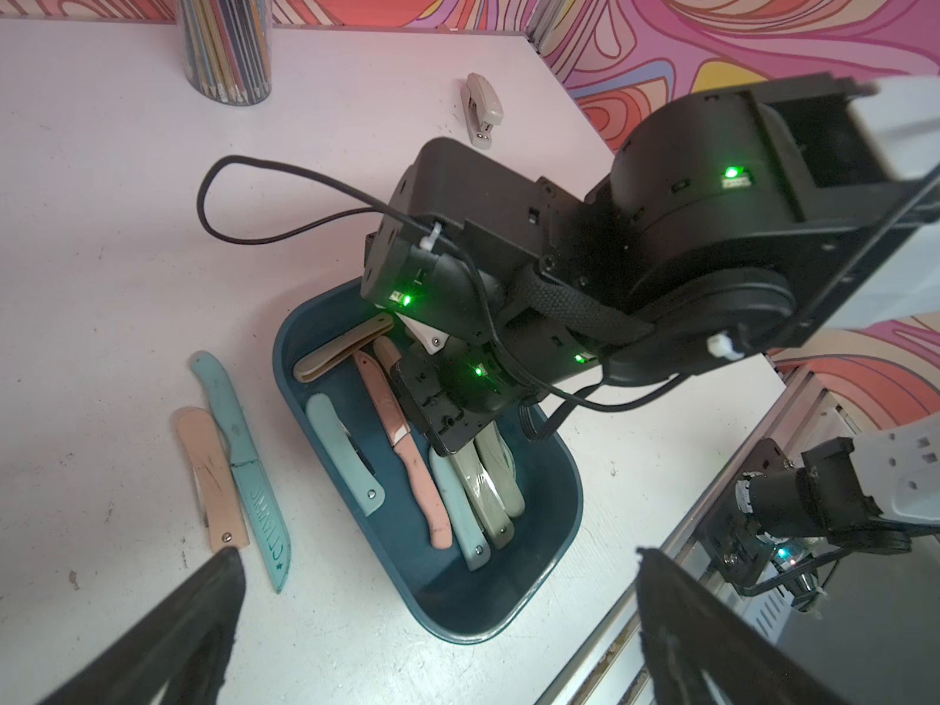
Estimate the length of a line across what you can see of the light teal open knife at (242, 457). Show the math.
Real size ~ 16.4 cm
Endpoints: (202, 351), (287, 577)
Size in pixels = sqrt((287 - 202)**2 + (577 - 351)**2) = 241 px
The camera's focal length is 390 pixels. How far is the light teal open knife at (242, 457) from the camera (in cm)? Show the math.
Distance from the camera = focal length * real size / size in pixels = 390 * 16.4 / 241 = 26.5 cm
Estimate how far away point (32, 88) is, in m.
0.34
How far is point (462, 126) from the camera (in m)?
0.54
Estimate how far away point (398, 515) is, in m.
0.30
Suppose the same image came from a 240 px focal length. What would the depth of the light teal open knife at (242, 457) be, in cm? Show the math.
Distance from the camera = focal length * real size / size in pixels = 240 * 16.4 / 241 = 16.3 cm
